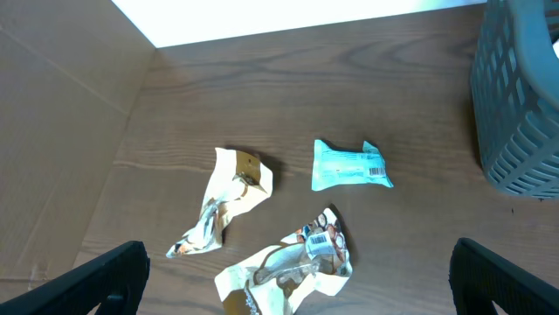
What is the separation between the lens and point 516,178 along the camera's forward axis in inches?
12.50

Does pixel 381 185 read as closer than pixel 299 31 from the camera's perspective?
Yes

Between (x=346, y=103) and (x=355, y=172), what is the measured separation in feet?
0.50

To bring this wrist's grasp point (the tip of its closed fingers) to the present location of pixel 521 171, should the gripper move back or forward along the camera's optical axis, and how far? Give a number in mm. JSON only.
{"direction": "forward", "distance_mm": 200}

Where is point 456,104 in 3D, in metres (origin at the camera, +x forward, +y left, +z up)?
(0.463, -0.288, 0.088)

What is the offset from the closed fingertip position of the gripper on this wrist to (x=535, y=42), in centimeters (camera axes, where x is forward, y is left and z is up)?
(9.1, -17.0, 11.0)

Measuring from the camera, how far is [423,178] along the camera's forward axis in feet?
1.43

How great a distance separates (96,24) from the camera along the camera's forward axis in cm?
62.5

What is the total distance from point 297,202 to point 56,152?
0.48m

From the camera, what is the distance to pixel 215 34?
70.9 cm

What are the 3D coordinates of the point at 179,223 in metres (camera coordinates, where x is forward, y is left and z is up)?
(0.544, 0.196, -0.126)

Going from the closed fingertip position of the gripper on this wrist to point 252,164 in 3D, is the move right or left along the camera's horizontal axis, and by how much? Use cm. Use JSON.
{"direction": "left", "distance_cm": 5.0}

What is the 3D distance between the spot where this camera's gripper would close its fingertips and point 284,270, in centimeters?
36.2

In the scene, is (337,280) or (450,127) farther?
(450,127)

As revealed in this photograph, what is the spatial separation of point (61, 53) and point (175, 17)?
0.841 feet

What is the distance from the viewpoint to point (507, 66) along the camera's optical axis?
27.5 cm

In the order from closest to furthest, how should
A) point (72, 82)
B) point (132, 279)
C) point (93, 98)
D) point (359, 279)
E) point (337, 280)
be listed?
point (337, 280) → point (132, 279) → point (359, 279) → point (72, 82) → point (93, 98)

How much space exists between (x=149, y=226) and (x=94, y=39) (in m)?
0.43

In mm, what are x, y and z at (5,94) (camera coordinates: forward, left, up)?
(479, 471, 109)

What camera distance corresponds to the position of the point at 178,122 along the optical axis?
0.65 m

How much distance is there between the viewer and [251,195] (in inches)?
18.76

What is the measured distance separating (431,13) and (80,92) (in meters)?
0.73

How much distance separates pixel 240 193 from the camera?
1.556 ft

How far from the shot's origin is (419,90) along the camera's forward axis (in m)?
0.49

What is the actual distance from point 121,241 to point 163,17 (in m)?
0.53

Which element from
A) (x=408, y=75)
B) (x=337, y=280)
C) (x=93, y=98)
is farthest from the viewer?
(x=93, y=98)

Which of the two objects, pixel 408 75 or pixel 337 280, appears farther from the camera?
pixel 408 75
